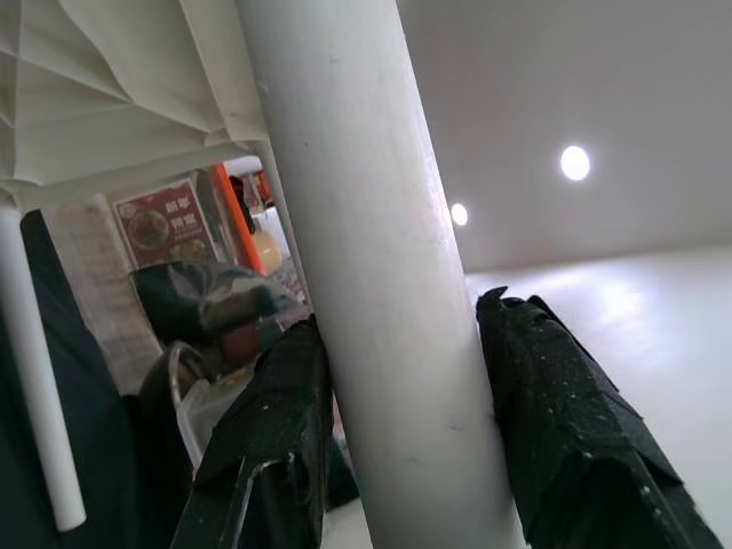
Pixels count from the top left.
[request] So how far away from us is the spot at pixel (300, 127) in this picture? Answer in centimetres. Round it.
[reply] It's about 8 cm away.
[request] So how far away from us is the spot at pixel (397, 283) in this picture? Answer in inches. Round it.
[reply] Close to 3 in.
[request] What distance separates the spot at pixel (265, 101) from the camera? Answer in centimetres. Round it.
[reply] Estimated at 8 cm.
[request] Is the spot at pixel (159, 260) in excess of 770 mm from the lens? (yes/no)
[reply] yes
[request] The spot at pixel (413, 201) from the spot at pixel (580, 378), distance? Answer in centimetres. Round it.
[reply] The distance is about 4 cm.
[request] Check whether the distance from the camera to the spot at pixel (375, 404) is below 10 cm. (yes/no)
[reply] yes
